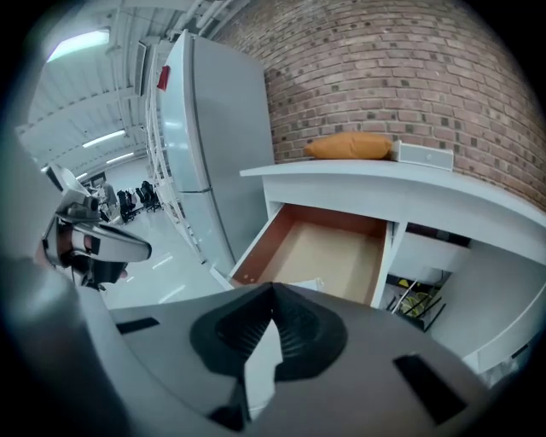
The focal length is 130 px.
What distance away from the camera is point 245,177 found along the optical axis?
68.2 centimetres

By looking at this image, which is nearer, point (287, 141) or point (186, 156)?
point (186, 156)

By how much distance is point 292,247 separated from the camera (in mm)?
392

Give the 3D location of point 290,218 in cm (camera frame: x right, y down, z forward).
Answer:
(5.2, -0.1, 42.4)

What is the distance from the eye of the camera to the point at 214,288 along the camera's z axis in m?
0.920

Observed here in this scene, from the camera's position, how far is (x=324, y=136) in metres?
0.639

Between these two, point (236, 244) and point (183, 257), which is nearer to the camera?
point (236, 244)

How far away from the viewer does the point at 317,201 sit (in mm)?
263

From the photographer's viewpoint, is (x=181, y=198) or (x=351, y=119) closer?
(x=351, y=119)

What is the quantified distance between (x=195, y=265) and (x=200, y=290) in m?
0.331

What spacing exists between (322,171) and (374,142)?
43.9 cm

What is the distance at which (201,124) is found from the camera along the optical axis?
42.6cm

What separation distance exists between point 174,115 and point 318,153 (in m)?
0.720

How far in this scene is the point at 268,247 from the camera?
0.366 metres

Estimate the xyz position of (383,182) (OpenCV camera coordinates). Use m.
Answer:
(0.166, -0.057, 0.158)

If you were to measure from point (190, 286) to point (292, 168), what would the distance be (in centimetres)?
128.3

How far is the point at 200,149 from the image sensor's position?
45.8 cm

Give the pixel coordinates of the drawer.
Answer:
[332,247]
